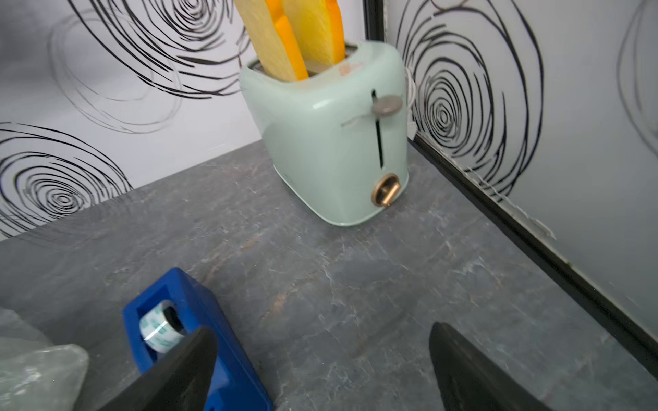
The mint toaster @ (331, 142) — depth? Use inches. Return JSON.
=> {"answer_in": 8.0}
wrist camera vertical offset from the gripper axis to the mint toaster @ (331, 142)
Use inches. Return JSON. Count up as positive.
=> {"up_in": 1.7}
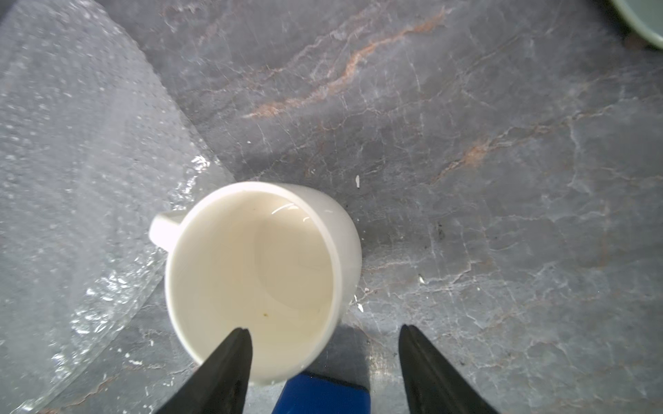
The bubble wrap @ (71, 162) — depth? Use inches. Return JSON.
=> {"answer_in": 9.0}
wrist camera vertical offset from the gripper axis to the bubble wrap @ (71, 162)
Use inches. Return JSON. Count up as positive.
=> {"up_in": 0.9}
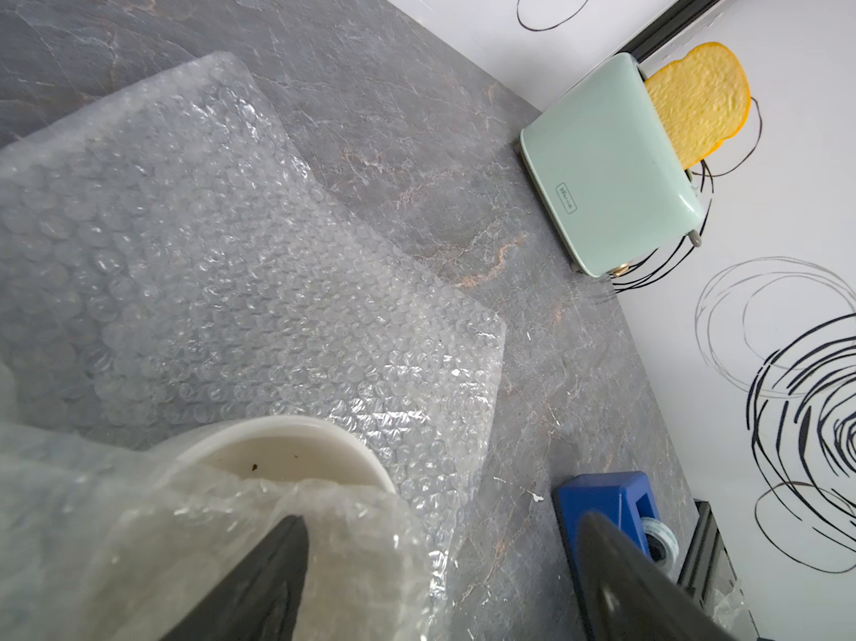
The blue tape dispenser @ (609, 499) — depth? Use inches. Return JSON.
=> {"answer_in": 12.2}
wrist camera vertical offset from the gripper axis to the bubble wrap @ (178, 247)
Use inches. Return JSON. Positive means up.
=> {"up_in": 1.5}
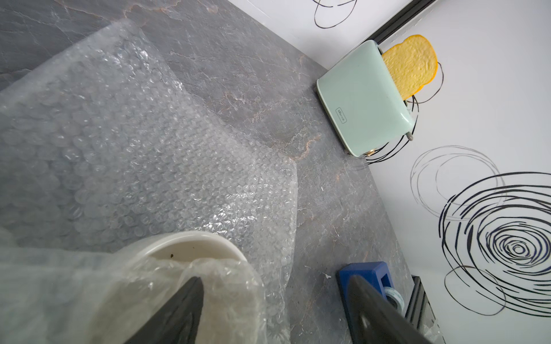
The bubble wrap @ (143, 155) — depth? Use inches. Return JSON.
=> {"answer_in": 7.1}
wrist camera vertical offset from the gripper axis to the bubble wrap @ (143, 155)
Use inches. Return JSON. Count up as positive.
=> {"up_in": 0.8}
